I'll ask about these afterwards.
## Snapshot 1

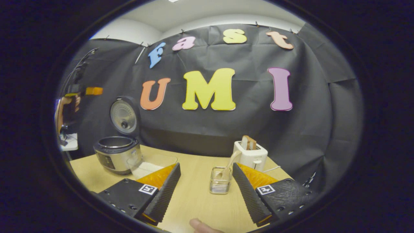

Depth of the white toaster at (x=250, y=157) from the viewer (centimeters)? 37.0 cm.
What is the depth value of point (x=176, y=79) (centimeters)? 73.1 cm.
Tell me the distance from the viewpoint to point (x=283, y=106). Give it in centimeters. 51.7 cm.
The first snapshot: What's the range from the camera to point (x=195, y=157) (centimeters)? 67.4 cm.
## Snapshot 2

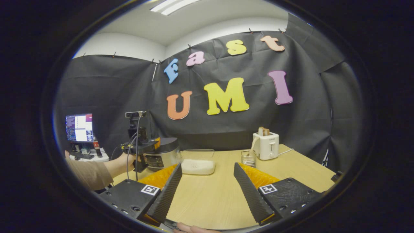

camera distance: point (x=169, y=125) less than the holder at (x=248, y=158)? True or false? False.
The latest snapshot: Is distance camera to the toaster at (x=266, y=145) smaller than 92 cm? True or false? True.
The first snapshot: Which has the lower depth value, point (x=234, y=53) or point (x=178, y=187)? Point (x=178, y=187).
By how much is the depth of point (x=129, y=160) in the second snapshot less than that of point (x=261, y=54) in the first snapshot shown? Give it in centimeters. 19.5 cm.
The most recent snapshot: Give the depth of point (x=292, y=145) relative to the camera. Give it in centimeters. 65.3 cm.
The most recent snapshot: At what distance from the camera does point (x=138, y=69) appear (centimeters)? 106.6 cm.
